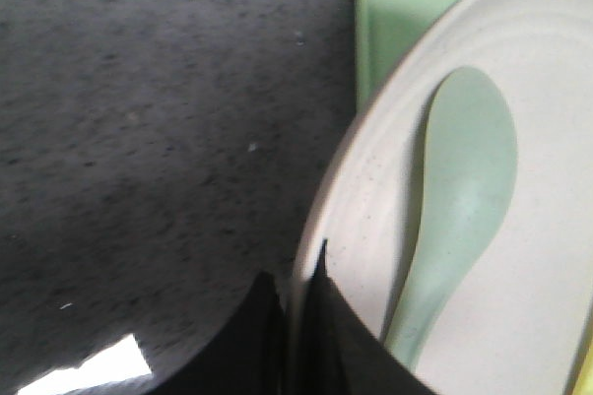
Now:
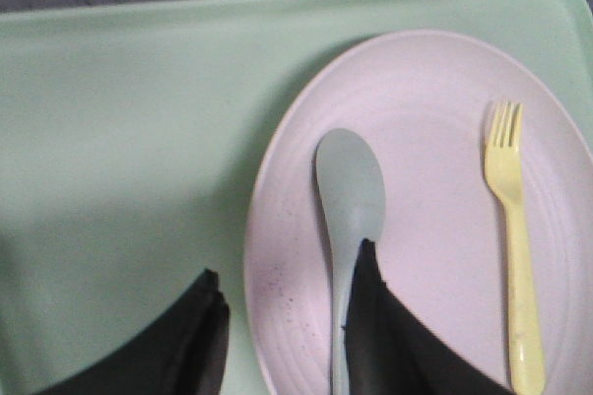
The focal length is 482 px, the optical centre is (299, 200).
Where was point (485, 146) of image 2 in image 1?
out of view
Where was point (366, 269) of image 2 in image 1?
on the gripper
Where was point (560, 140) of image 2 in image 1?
out of view
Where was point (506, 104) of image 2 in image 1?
out of view
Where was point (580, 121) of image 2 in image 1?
out of view
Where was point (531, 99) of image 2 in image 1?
out of view
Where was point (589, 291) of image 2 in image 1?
out of view
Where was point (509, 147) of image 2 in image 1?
out of view
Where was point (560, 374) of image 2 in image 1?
out of view
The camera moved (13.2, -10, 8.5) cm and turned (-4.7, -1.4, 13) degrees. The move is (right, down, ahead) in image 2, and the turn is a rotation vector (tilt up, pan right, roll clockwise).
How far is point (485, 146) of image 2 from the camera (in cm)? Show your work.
Same point in image 1: out of view, so can't triangulate
Estimated depth ≈ 27.0 cm
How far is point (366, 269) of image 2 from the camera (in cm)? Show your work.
Same point in image 1: it moves with the camera, so can't triangulate
Estimated depth ≈ 12.2 cm
